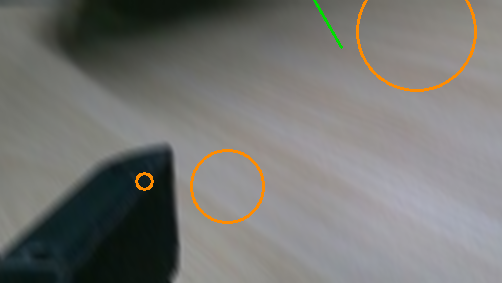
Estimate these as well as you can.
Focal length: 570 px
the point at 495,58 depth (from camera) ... 18.0 centimeters
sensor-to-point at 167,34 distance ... 26.9 centimeters
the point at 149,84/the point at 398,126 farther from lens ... the point at 149,84
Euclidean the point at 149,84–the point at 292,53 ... 6.5 centimeters
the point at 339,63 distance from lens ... 21.0 centimeters
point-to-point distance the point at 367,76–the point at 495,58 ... 4.4 centimeters
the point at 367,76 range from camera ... 20.0 centimeters
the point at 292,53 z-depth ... 22.5 centimeters
